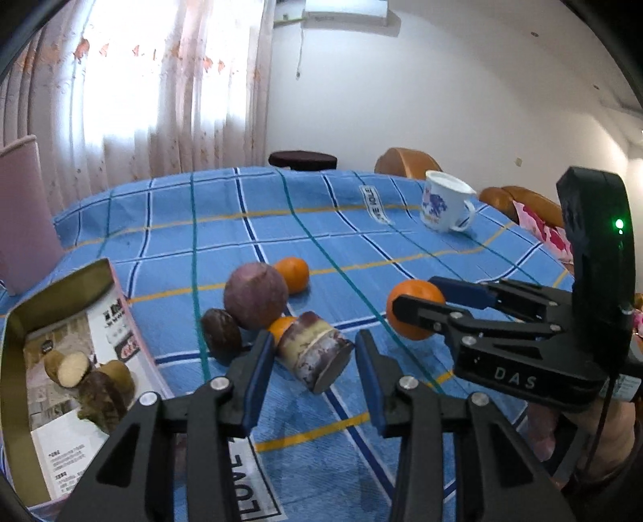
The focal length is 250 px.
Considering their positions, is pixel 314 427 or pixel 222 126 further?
pixel 222 126

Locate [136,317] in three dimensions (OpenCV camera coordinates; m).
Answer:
(-0.167, 0.040, 0.184)

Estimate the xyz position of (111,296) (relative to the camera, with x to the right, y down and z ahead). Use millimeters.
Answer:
(-206, 22, 186)

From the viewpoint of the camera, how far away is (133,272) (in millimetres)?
230

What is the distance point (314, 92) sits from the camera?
1959 millimetres

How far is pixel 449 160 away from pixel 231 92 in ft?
7.173

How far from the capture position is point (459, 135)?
6.265 feet

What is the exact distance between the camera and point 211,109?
4.372 ft

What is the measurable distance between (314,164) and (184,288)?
194.8 cm

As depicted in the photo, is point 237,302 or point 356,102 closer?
point 237,302

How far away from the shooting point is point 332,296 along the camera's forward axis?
23.9 cm

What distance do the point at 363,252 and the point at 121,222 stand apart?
37.8 cm

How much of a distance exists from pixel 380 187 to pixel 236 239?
0.976ft

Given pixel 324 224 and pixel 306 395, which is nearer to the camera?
pixel 306 395

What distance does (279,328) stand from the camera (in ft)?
0.525

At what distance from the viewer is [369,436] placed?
128 mm

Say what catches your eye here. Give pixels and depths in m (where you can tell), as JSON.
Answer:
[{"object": "dark passion fruit", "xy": [221, 333], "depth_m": 0.151}, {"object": "tin box", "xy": [60, 289]}, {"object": "blue checked tablecloth", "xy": [402, 257], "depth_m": 0.314}, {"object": "round purple fruit", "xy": [255, 295], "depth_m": 0.162}]

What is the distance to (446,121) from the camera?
6.104ft
